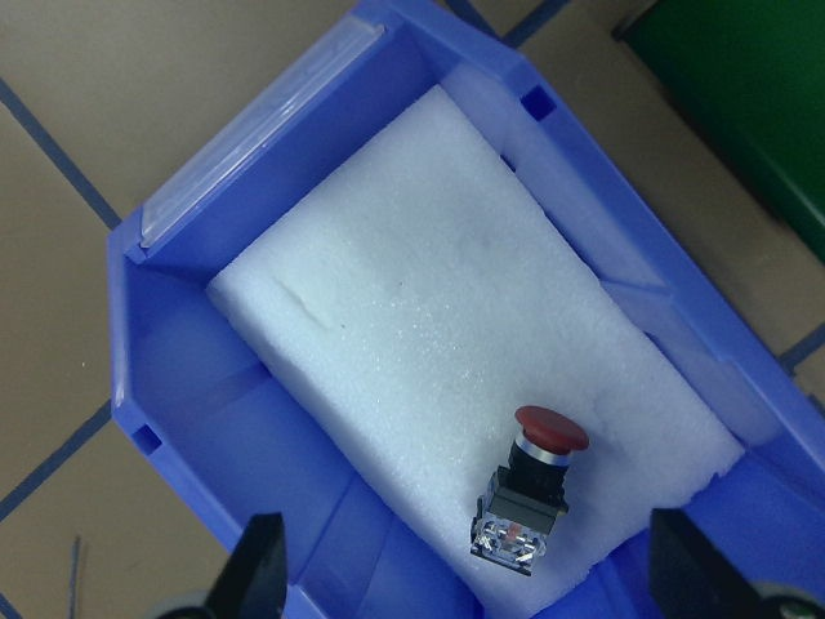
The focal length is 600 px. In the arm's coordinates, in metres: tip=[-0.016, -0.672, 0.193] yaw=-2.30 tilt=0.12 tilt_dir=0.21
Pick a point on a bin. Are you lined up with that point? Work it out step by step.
Bin: pixel (471, 573)
Going straight down, the gripper lands at: (471, 404)
Gap right in the picture: about -0.002 m
Gap up in the picture: about -0.095 m
Picture right, in the arm's axes = (cos(yaw), sin(yaw)) = (cos(-2.30), sin(-2.30)) = (-0.666, -0.746)
Picture up, in the arm's axes = (-sin(yaw), cos(yaw)) = (0.746, -0.666)
Move = gap right * picture right + gap up * picture up = -0.002 * (-0.666, -0.746) + (-0.095) * (0.746, -0.666) = (-0.070, 0.065) m
New position = tip + move = (-0.016, -0.672) + (-0.070, 0.065) = (-0.086, -0.607) m
Length of the move = sqrt((-0.070)^2 + 0.065^2) = 0.096 m
Lined up (within 0.02 m)? 0.096 >= 0.02, so no
